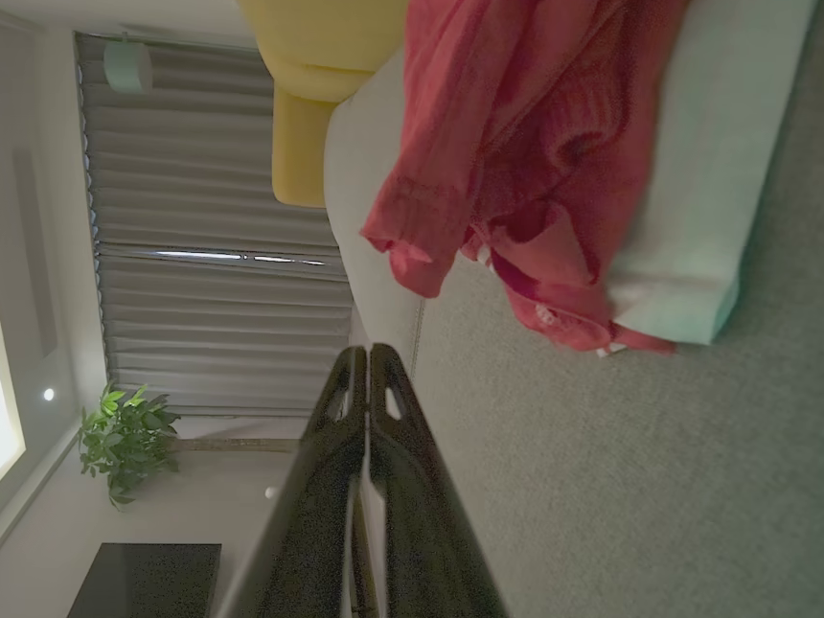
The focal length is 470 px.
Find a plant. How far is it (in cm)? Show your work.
Position in the image: (125, 434)
Edges: (125, 503), (128, 399)
Size in the image = sqrt((128 - 125)^2 + (503 - 399)^2) = 104 px
True size ≈ 72.0 cm
Depth = focal length * true size / size in the image = 470 * 72.0 / 104 = 325.4 cm
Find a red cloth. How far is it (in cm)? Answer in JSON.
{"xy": [542, 22], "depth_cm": 11.8}
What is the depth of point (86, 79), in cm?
319.8
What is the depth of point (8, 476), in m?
2.982
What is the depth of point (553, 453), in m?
0.193
